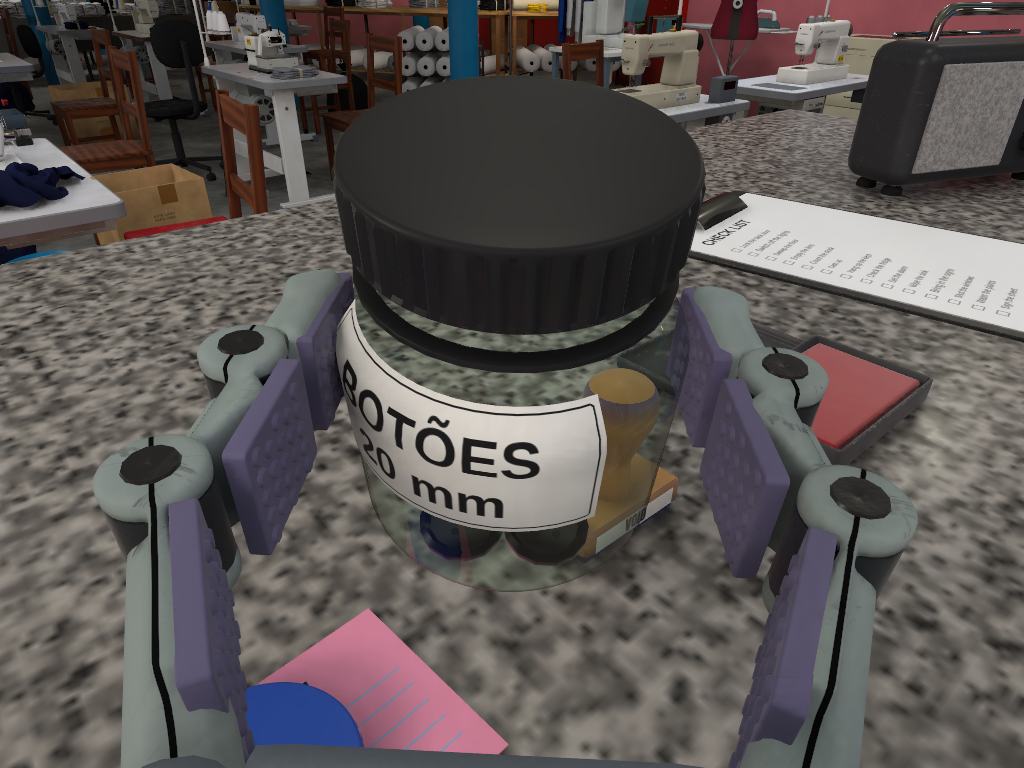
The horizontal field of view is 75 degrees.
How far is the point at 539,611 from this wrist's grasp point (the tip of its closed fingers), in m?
0.153

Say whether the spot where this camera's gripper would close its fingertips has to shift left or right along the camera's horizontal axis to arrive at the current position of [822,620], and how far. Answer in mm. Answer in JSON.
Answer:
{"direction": "right", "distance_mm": 35}

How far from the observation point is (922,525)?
0.302 m

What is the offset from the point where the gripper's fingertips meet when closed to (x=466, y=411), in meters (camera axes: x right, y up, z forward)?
(-0.008, -0.010, -0.028)

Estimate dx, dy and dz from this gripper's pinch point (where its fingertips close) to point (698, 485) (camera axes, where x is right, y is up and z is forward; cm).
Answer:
(9.0, -5.5, 18.6)

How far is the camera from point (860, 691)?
0.077 meters

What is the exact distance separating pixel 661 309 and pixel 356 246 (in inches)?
2.06

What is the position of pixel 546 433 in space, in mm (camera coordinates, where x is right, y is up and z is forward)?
(6, -8, 112)

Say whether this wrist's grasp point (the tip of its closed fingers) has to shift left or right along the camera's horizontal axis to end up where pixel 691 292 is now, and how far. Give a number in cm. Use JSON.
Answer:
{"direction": "right", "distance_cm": 3.8}

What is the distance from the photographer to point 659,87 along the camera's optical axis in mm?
3055

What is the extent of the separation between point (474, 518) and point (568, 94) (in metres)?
0.082

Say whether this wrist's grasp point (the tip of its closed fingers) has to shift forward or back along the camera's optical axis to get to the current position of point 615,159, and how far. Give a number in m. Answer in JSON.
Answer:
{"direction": "back", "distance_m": 0.031}

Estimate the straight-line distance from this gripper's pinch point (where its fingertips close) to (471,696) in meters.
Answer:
0.144

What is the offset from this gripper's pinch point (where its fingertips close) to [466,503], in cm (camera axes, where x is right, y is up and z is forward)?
(-0.9, -2.8, -1.6)

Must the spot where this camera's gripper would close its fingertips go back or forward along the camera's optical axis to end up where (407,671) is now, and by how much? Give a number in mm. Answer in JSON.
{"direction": "forward", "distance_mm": 95}

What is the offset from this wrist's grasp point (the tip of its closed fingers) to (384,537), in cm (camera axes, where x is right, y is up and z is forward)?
(-5.6, -7.3, 15.4)

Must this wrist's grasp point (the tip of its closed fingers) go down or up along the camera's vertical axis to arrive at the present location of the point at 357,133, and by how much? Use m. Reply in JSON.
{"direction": "up", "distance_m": 0.036}

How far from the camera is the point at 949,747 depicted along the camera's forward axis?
21.5 centimetres

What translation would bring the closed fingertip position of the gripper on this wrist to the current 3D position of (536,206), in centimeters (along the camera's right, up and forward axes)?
(0.3, 2.0, -4.2)

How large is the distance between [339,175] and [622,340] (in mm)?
52
